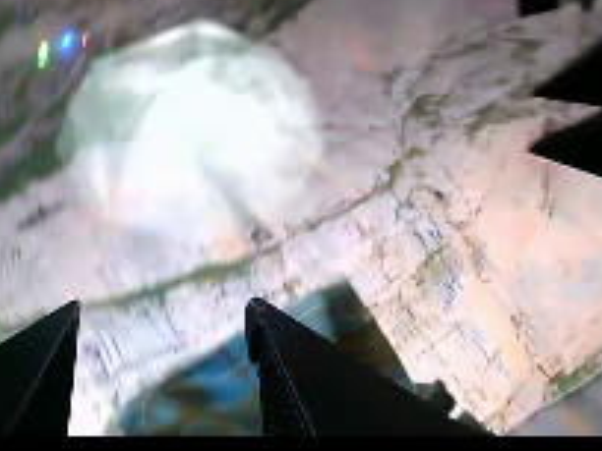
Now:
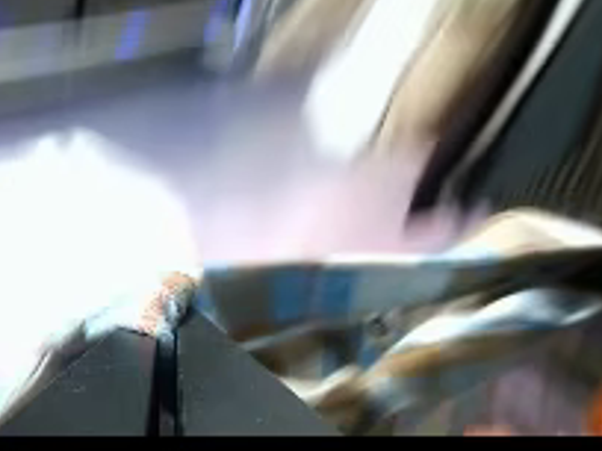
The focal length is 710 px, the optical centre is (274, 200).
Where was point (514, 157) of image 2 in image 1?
out of view
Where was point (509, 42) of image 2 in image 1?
out of view
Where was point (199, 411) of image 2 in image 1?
on the gripper
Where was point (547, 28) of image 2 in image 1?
out of view
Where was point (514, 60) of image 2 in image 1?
out of view
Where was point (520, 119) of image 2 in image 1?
out of view
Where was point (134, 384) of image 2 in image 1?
on the gripper
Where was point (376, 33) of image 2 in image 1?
out of view
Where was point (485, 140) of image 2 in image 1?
out of view
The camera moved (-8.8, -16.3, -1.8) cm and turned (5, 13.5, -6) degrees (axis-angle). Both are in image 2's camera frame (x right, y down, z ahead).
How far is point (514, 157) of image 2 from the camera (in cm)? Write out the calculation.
Match in image 1: out of view, so can't triangulate
Estimated depth ~ 88.7 cm
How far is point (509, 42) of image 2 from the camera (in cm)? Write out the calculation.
Match in image 1: out of view, so can't triangulate
Estimated depth ~ 84.3 cm
